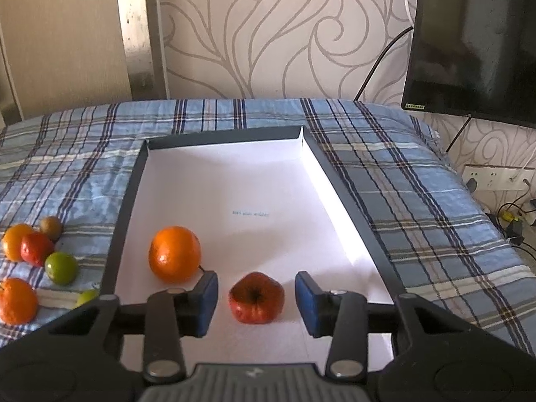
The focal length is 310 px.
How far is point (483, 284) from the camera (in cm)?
20.5
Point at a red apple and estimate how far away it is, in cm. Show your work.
Position in the image: (257, 297)
Edges: (228, 298), (284, 298)
Span in the image = 284 − 228 = 56 px
True span ≈ 3.3 cm
Distance from the camera = focal length × true span ÷ span in the image = 310 × 3.3 ÷ 56 = 18.3 cm
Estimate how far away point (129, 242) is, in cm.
21.4
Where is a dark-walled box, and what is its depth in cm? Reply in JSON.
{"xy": [343, 212], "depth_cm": 24.2}
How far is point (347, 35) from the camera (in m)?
0.515
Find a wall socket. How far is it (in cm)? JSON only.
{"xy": [497, 177], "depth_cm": 72.3}
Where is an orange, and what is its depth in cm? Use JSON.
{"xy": [175, 254], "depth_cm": 19.7}
